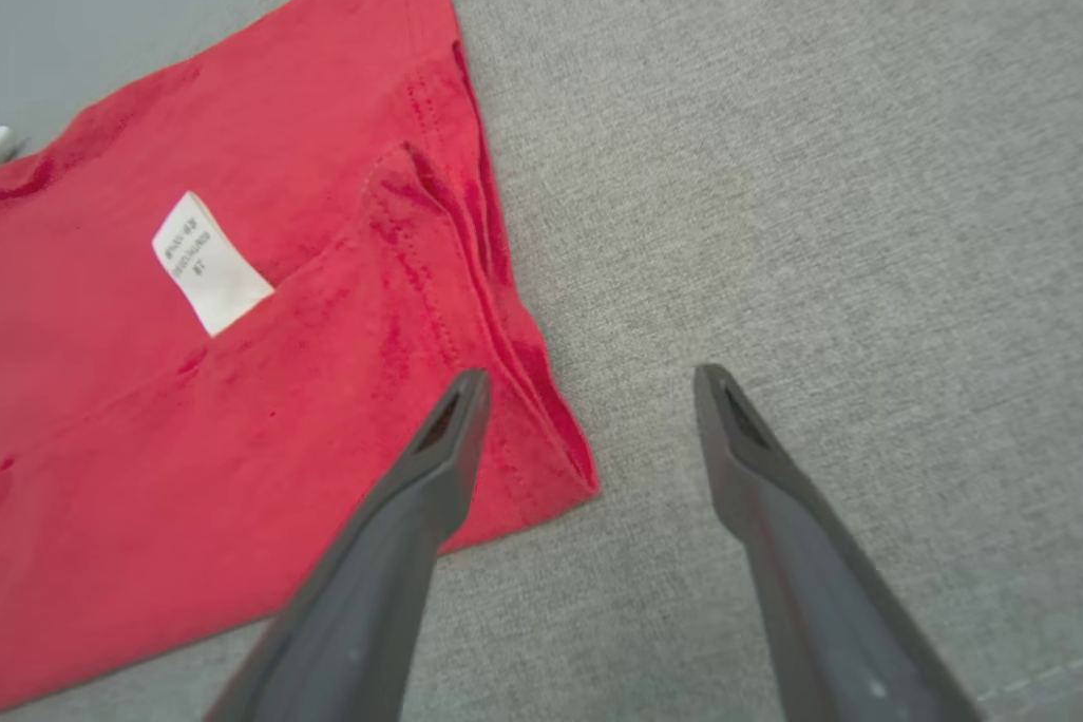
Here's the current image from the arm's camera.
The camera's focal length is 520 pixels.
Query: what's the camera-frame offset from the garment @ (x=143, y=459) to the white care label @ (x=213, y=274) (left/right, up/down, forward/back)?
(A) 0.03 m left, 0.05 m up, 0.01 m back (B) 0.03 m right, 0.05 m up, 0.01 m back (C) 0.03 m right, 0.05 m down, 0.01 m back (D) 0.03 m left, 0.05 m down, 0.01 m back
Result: B
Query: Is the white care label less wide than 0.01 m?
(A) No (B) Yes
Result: A
